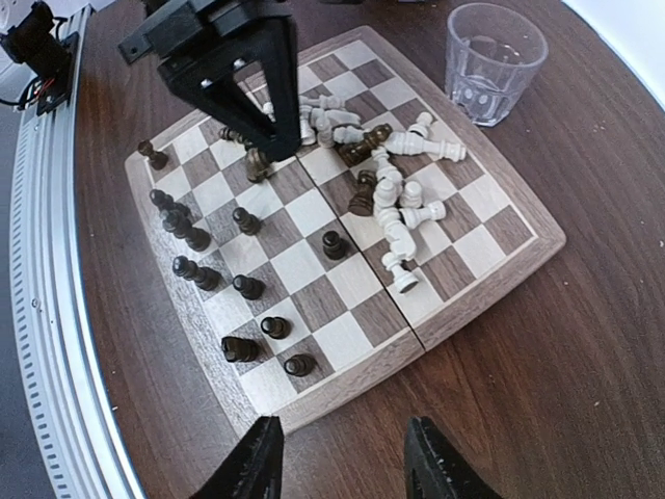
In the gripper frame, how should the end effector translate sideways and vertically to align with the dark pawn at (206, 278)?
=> 9.6 centimetres to the left; 3.0 centimetres down
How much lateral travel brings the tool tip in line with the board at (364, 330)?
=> 1.6 centimetres to the right
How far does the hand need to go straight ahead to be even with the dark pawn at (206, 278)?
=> around 14.8 centimetres
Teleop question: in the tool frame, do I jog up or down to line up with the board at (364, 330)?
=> down
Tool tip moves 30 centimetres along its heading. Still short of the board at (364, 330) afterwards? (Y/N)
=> N
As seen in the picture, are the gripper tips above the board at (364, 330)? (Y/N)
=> N
